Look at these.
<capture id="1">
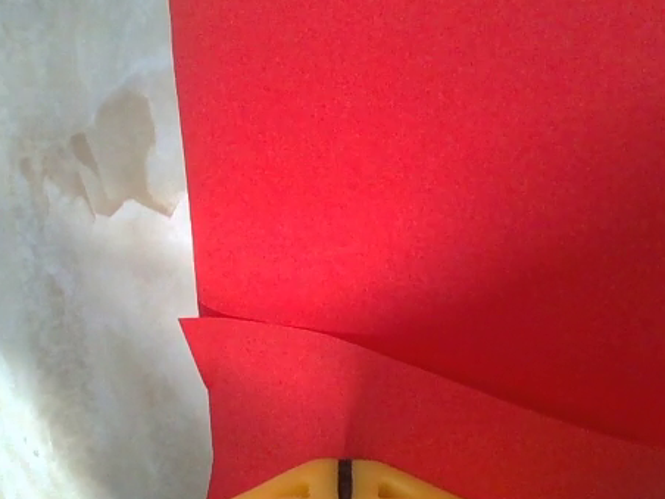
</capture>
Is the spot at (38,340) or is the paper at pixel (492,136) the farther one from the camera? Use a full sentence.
Comparing how far the spot at (38,340) and the paper at pixel (492,136) are from the camera, the farther is the spot at (38,340).
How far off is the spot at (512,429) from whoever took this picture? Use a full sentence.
The image puts the spot at (512,429) at a depth of 73 millimetres.
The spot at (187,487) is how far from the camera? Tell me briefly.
The spot at (187,487) sits 133 millimetres from the camera.
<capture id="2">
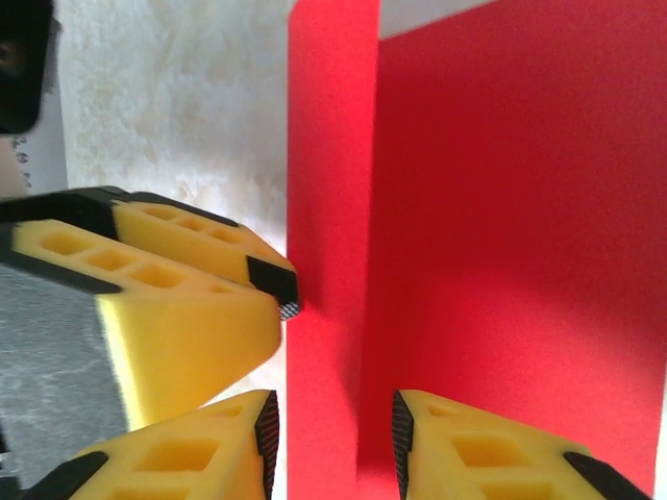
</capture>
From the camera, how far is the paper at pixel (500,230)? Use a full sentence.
The paper at pixel (500,230) lies at roughly 122 millimetres from the camera.
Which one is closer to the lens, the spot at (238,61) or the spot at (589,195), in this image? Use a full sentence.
The spot at (238,61) and the spot at (589,195) differ in depth, and the closer of them is the spot at (589,195).
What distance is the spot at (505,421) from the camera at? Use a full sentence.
Along the camera's viewing axis, the spot at (505,421) is 73 millimetres out.
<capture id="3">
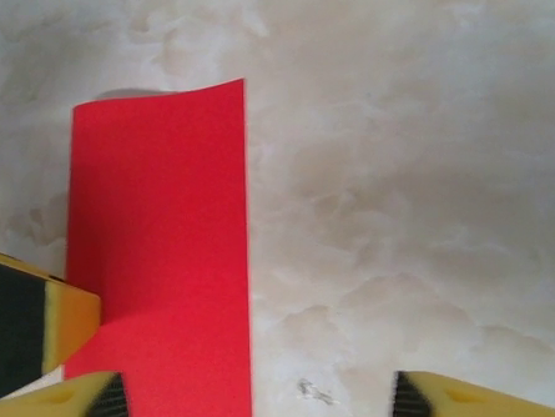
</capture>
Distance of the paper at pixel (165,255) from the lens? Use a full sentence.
The camera sees the paper at pixel (165,255) at a depth of 217 millimetres.
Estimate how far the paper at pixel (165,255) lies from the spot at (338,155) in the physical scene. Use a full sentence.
In the real scene, the spot at (338,155) and the paper at pixel (165,255) are separated by 89 millimetres, point to point.
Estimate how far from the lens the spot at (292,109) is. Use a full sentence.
Along the camera's viewing axis, the spot at (292,109) is 196 millimetres out.
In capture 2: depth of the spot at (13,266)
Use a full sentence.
Looking through the camera, the spot at (13,266) is about 80 millimetres away.
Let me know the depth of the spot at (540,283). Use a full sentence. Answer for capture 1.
The image puts the spot at (540,283) at a depth of 67 millimetres.
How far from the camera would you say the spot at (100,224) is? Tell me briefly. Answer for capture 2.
The spot at (100,224) is at a depth of 129 millimetres.
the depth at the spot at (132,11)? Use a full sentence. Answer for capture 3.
From the lens, the spot at (132,11) is about 246 millimetres away.
